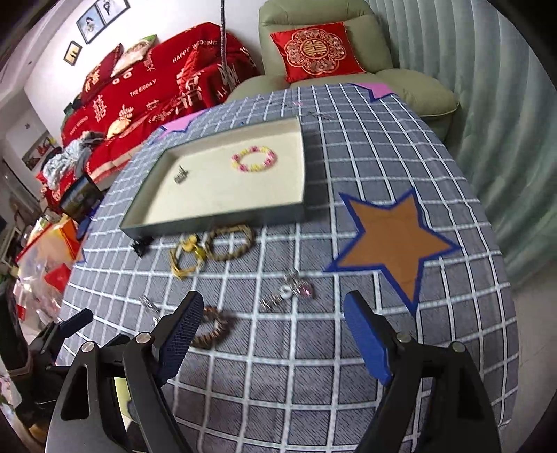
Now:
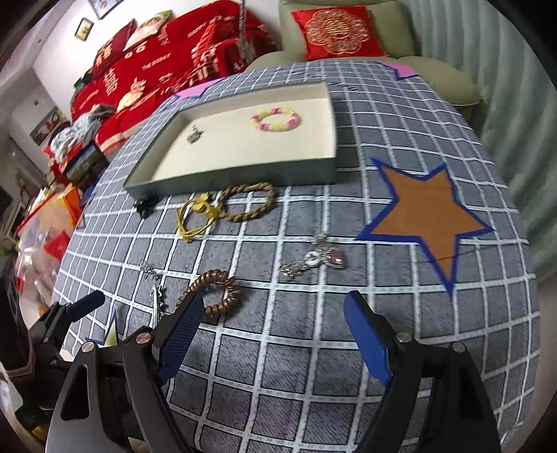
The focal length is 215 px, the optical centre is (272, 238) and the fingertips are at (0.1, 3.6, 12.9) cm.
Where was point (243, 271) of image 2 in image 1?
[229, 305]
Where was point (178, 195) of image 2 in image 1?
[169, 235]
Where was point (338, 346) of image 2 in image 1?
[311, 363]
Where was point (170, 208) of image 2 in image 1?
[163, 248]
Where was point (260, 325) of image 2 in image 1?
[245, 349]
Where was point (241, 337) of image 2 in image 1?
[230, 358]
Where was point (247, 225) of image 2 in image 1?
[231, 264]
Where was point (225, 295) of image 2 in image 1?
[216, 325]
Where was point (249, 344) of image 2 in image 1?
[237, 364]
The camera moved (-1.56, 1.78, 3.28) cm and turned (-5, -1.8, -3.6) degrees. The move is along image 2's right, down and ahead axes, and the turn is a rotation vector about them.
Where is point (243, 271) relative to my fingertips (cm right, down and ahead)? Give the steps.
Same point in image 1: (229, 305)
Lens distortion: too large to triangulate
Estimated depth ≈ 18.4 cm
Right of the camera = (x - centre x) * depth / focal length = (243 - 272) * 18.4 / 215 = -2.5 cm
Down from the camera = (y - centre y) * depth / focal length = (271 - 238) * 18.4 / 215 = 2.8 cm
Offset = (right, down, depth) - fingertips = (-2.5, 2.8, 18.4) - (0.1, 3.6, 12.9) = (-2.6, -0.8, 5.5) cm
Would the fingertips close on that exact spot? no
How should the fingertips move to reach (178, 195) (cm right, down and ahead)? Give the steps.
Same point in image 1: (169, 235)
Lens distortion: too large to triangulate
Estimated depth ≈ 25.5 cm
Right of the camera ≈ -12.2 cm
Down from the camera ≈ -5.5 cm
Offset = (right, down, depth) - fingertips = (-12.2, -5.5, 25.5) - (0.1, 3.6, 12.9) = (-12.3, -9.1, 12.6) cm
Would the fingertips close on that exact spot? no
